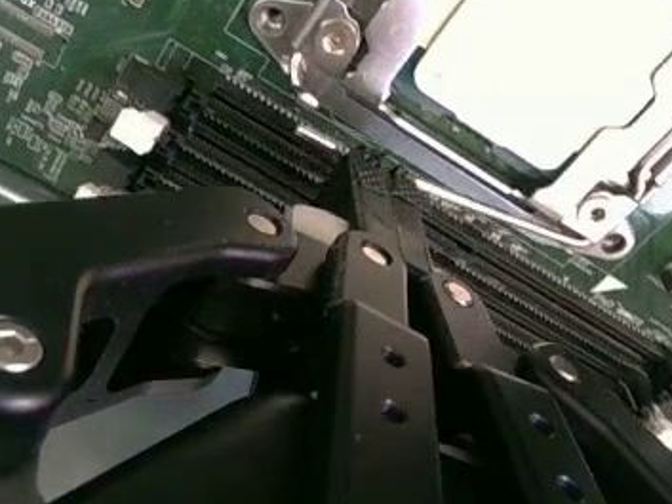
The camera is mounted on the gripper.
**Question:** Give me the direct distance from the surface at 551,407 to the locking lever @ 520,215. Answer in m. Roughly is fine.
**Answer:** 0.08 meters

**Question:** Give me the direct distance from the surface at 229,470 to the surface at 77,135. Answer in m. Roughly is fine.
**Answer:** 0.12 meters

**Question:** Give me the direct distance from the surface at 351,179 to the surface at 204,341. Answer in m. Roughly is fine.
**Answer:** 0.05 meters

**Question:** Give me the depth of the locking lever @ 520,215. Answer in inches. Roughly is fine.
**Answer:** 7 inches

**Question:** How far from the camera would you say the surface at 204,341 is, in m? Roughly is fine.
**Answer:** 0.11 meters

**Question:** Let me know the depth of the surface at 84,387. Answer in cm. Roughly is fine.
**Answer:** 9 centimeters

